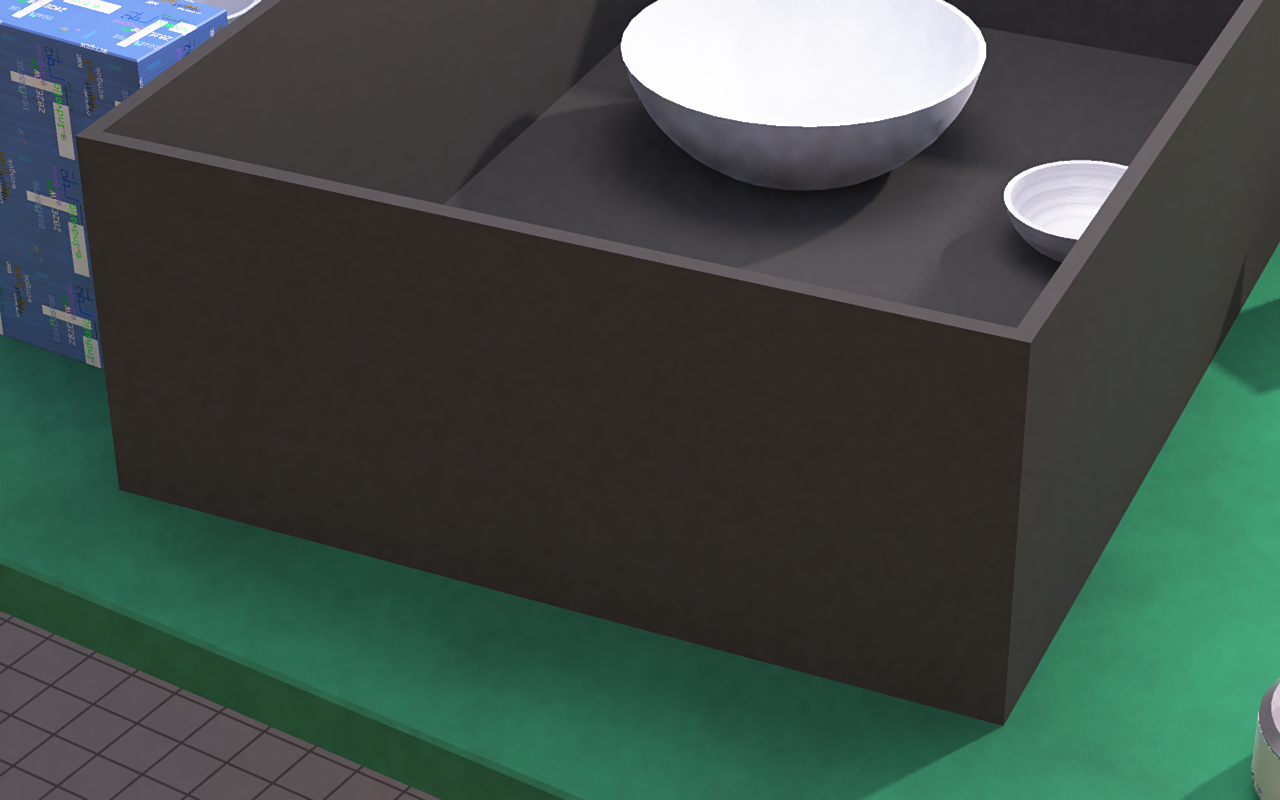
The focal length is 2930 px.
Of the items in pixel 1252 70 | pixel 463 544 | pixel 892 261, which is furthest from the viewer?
pixel 892 261

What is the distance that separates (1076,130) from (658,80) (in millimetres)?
222

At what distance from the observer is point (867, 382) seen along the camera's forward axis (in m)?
1.06

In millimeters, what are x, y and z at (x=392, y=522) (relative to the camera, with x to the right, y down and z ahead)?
(-102, 50, 1201)

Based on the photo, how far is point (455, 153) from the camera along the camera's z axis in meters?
1.47

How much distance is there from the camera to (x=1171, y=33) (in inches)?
62.99

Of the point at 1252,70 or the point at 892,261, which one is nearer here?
the point at 1252,70

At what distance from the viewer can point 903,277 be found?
4.612ft

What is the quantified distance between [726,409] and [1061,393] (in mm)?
125

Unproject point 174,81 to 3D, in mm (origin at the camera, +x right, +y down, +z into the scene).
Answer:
(-193, -132, 1216)

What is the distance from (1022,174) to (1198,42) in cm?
21.4

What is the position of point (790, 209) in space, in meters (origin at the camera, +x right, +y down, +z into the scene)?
(0.075, -0.095, 1.466)

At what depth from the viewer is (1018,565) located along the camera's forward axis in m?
1.08

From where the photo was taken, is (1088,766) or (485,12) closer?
(1088,766)

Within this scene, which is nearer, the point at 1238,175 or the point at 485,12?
the point at 1238,175

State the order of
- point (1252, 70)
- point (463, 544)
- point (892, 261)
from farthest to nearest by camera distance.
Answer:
point (892, 261), point (1252, 70), point (463, 544)

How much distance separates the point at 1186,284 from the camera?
1.25 meters

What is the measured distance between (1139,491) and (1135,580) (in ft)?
0.22

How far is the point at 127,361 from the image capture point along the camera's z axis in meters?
1.22

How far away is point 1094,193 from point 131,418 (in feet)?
1.64

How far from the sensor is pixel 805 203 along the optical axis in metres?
1.47

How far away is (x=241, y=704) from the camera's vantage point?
116.9cm

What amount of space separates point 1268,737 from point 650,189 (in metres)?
0.53
